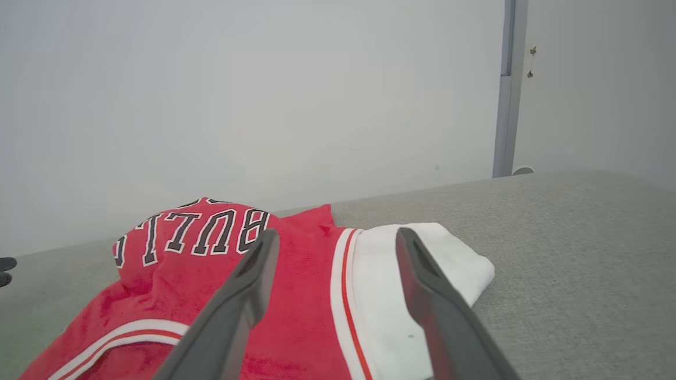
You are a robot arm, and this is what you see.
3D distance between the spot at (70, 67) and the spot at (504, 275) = 65.3 centimetres
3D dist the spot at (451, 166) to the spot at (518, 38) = 24.0 centimetres
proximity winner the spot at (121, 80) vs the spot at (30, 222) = The spot at (121, 80)
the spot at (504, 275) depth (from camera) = 22.5 centimetres
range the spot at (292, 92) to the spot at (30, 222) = 61.7 centimetres
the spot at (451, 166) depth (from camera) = 54.0 centimetres
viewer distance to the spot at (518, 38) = 48.0 centimetres
